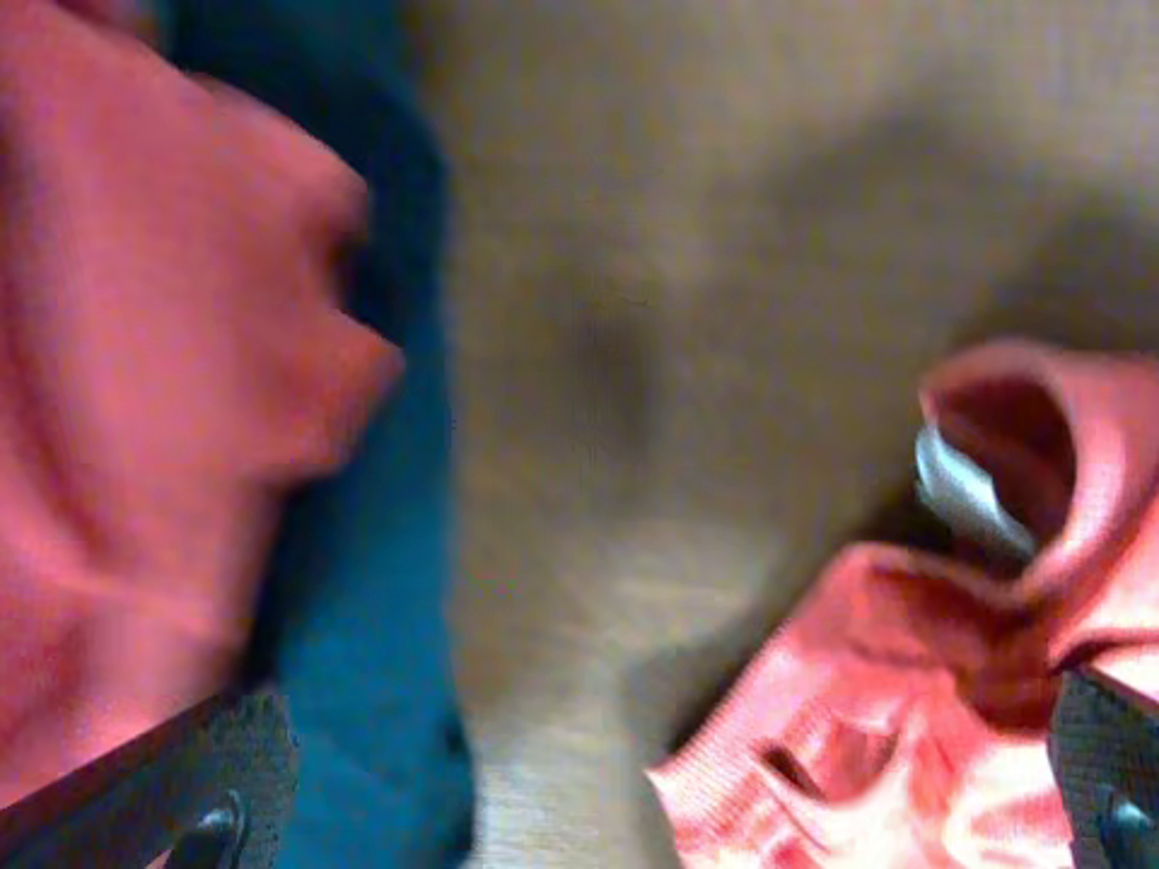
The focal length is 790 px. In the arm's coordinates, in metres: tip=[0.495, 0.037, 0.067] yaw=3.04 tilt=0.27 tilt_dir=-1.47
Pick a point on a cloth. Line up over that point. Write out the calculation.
Cloth: pixel (148, 377)
Going straight down, the gripper lands at: (692, 527)
Offset right in the image ≈ -0.056 m
Offset up in the image ≈ 0.040 m
Image right, in the arm's axes = (cos(yaw), sin(yaw)) = (cos(3.04), sin(3.04)) = (-0.995, 0.101)
Image up, in the arm's axes = (-sin(yaw), cos(yaw)) = (-0.101, -0.995)
Move = offset right × image right + offset up × image up = -0.056 × (-0.995, 0.101) + 0.040 × (-0.101, -0.995) = (0.052, -0.045) m
New position = tip + move = (0.495, 0.037) + (0.052, -0.045) = (0.547, -0.008) m
Length of the move = √(0.052² + (-0.045)²) = 0.069 m
Lined up already (within 0.02 m)? 0.069 ≥ 0.02, so no
